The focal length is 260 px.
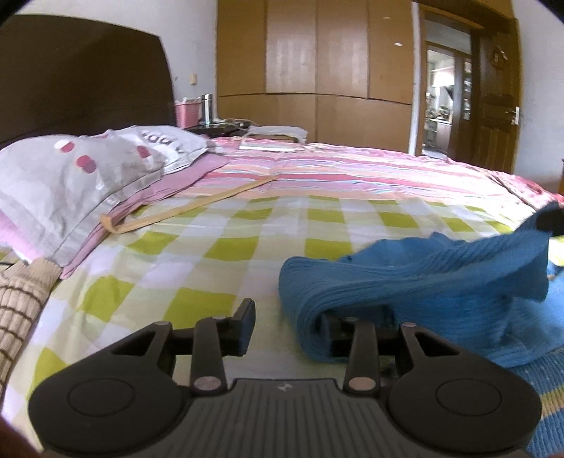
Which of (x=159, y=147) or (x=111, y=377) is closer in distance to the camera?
(x=111, y=377)

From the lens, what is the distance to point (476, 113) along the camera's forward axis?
2153 mm

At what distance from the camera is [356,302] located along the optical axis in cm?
15.8

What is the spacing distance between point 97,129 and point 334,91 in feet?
5.846

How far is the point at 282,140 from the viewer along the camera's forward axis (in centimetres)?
122.5

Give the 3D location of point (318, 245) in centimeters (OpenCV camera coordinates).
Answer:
(4.0, 0.1, 30.1)

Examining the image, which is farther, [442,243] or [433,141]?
[433,141]

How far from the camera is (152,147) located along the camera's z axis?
0.547 m

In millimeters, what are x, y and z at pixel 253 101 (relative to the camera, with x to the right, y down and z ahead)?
(-249, -1197, 1955)

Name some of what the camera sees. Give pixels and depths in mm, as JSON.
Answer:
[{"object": "grey pillow", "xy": [71, 175], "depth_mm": 282}, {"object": "green-and-white checked sheet", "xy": [197, 267], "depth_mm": 260}]

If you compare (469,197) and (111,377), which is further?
(469,197)

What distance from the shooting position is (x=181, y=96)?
142.1 centimetres

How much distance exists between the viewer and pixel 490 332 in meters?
0.150

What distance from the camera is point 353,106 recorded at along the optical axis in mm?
1877

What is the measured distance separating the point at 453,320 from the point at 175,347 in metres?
0.185

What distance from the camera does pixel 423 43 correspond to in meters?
1.825

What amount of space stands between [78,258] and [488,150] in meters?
3.185

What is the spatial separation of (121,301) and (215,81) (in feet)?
7.388
